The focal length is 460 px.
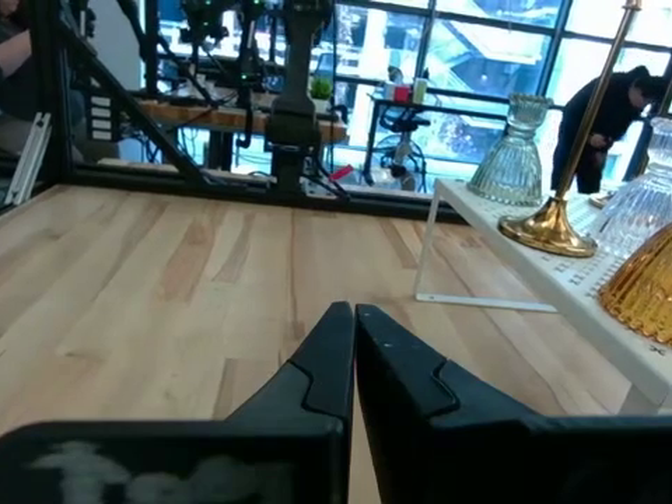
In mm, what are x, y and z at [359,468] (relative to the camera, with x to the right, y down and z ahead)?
(15, 138, 291)

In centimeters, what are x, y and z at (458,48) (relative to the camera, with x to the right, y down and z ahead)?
(98.2, -163.6, 365.0)

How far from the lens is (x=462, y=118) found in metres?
3.823

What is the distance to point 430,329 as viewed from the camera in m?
0.459

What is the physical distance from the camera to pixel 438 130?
3.871m

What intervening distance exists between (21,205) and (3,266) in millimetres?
203

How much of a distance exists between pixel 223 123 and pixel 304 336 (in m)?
1.468

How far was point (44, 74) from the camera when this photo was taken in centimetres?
63.7

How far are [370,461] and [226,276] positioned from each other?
27.2 cm

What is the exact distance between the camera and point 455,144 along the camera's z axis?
390.9 centimetres

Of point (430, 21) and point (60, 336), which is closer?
point (60, 336)

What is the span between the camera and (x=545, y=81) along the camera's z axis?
3749mm

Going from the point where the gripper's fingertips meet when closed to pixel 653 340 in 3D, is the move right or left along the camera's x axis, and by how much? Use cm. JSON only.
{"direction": "right", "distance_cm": 13.6}

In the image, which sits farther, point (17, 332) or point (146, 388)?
point (17, 332)

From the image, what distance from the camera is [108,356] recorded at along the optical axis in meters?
0.352

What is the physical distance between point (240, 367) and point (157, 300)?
0.128 metres

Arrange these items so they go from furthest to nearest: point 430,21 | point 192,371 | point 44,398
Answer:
point 430,21, point 192,371, point 44,398

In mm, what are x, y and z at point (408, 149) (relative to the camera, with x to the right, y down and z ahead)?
(606, -870, 3856)

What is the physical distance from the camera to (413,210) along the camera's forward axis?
782 millimetres

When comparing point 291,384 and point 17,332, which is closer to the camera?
point 291,384

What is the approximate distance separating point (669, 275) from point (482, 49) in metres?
3.944

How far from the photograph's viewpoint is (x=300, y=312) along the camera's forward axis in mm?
454

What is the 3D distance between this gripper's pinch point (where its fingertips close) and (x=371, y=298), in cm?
39.7

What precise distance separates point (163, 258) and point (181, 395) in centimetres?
23.4

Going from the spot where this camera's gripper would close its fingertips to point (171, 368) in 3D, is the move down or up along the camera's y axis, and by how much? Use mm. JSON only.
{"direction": "down", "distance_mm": 74}

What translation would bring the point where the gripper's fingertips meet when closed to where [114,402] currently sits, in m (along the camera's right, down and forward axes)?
(-0.161, 0.087, 0.200)

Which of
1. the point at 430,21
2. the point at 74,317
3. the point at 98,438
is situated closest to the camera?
the point at 98,438
